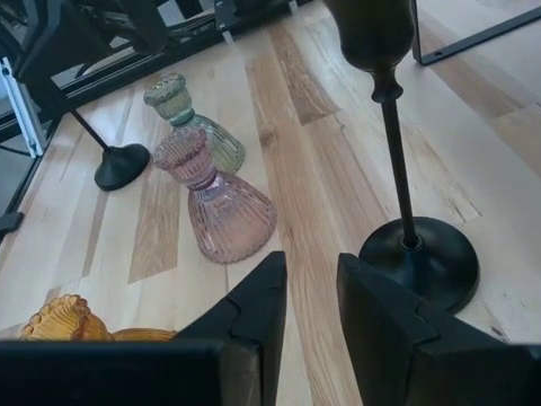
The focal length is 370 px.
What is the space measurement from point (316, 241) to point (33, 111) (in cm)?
51.5

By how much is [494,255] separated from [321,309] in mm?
107

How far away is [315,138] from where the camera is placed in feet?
1.11

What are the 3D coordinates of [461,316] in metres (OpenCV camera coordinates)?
(0.104, 0.062, 0.197)

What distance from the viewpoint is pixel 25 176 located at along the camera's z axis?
0.51 m

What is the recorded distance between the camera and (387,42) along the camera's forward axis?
0.12 meters

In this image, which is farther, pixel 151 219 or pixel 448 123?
pixel 151 219

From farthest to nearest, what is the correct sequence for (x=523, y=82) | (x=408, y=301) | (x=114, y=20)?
(x=114, y=20)
(x=523, y=82)
(x=408, y=301)

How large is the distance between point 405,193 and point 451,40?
27.1 centimetres

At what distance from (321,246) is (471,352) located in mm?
214

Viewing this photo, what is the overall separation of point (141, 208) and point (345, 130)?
21.1 centimetres

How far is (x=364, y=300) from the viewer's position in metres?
0.08

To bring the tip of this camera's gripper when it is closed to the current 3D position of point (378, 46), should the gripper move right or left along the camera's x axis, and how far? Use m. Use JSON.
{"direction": "right", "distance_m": 0.021}

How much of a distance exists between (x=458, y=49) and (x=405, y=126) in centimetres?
11.4

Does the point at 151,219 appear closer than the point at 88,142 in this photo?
Yes

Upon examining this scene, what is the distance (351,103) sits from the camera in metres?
0.35

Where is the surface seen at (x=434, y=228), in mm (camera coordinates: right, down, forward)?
(98, 15, 217)

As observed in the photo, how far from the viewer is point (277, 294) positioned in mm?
78

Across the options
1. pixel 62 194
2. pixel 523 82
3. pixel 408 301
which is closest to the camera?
pixel 408 301

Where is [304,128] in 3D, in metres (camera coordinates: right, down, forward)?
(0.033, -0.072, 0.354)

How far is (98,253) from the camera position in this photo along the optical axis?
346 mm

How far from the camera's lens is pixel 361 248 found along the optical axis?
0.772ft

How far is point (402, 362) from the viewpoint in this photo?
63mm

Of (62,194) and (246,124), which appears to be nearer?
(246,124)

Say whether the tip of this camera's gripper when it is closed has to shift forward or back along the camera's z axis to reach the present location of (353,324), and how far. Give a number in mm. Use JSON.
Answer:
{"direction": "back", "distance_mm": 20}

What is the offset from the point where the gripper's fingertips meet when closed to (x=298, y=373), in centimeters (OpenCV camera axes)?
(0.3, 7.8, 10.0)

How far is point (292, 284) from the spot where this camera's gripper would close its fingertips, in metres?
0.14
